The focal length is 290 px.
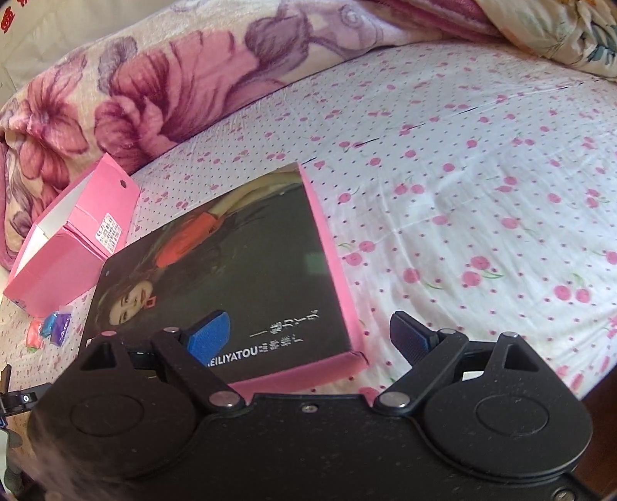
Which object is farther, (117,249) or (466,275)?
(117,249)

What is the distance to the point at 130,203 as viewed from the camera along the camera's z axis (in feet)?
1.418

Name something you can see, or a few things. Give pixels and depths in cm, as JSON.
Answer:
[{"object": "pink box", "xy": [73, 247], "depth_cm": 29.4}, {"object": "floral blanket", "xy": [154, 96], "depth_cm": 44.8}, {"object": "sheet", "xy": [482, 193], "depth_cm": 21.2}]

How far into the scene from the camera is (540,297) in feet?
0.466

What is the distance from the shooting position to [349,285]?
20.8 centimetres

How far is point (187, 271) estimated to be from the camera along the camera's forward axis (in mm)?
233

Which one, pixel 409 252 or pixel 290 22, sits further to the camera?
pixel 290 22

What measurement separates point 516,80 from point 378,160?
11.91 inches

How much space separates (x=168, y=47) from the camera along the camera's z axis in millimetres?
411

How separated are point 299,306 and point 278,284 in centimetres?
2.5

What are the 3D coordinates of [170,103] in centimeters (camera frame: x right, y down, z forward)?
(-27.8, -28.9, 46.8)

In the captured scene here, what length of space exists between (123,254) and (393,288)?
0.310 metres

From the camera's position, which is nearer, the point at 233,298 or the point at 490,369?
the point at 490,369

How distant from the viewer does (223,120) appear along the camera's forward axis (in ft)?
1.771

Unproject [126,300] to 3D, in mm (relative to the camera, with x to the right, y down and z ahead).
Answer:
(-185, 52, 243)

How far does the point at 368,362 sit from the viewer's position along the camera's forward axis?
165mm

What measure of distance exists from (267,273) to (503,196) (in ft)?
0.667

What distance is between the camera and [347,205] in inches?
10.35
